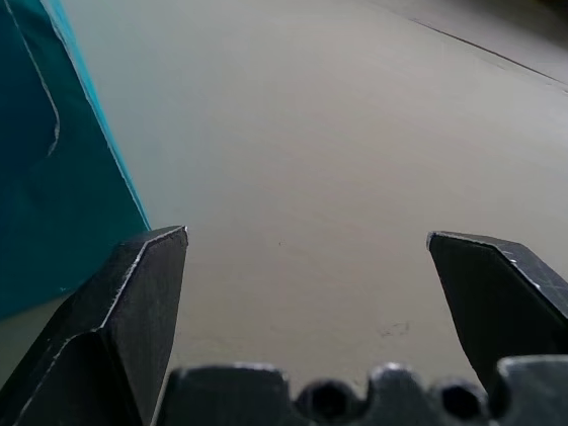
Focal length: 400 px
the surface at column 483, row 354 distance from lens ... 7.7 centimetres
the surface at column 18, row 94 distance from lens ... 7.2 centimetres
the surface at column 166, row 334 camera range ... 8.1 centimetres
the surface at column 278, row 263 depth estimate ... 13.6 centimetres
